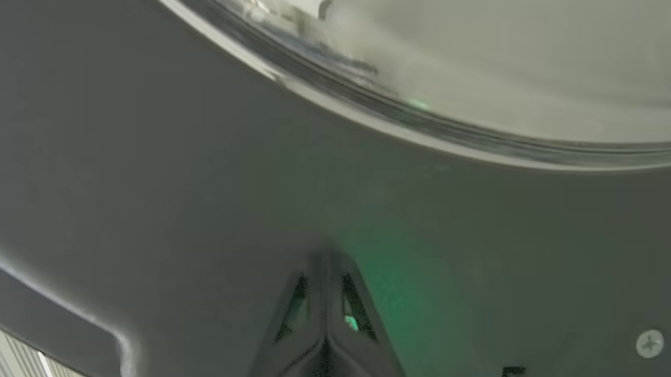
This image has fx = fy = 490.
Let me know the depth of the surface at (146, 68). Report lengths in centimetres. 9 centimetres
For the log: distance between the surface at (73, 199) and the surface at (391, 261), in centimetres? 7 centimetres
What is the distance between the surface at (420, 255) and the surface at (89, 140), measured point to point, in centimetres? 7 centimetres
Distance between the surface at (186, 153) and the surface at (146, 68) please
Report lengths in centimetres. 2 centimetres
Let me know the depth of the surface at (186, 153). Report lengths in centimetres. 9 centimetres
